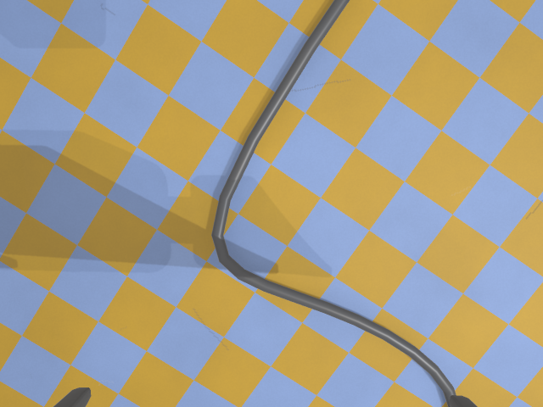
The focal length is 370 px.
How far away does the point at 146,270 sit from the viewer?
0.178 m

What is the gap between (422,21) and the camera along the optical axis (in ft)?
0.528

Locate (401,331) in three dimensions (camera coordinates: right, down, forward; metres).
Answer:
(0.064, 0.063, 0.181)

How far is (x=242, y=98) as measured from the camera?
0.546 feet

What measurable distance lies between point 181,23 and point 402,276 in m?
0.154

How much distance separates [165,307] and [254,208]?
0.216 ft

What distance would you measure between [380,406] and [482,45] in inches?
6.99

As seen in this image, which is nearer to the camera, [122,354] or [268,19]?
[268,19]

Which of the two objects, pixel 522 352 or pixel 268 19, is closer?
pixel 268 19

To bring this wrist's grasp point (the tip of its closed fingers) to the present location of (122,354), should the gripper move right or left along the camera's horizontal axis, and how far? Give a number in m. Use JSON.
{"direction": "left", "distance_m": 0.074}

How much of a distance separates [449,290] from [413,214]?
0.137ft

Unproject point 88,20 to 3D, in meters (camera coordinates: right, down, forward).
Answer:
(-0.080, -0.080, 0.162)

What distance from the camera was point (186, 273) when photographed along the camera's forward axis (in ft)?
0.584

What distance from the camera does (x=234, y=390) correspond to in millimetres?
186

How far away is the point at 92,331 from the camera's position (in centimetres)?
18.3

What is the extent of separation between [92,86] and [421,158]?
15.3 centimetres

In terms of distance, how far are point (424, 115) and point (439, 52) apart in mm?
28

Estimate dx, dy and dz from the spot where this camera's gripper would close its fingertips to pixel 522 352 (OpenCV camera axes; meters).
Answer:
(0.124, 0.015, 0.070)

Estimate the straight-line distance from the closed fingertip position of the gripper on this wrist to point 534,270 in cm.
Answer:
14.4

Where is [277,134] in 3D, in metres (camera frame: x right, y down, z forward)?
(0.003, -0.031, 0.168)

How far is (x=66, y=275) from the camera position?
17.9 cm

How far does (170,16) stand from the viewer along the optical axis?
162 millimetres

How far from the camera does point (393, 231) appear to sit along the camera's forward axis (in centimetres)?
17.4
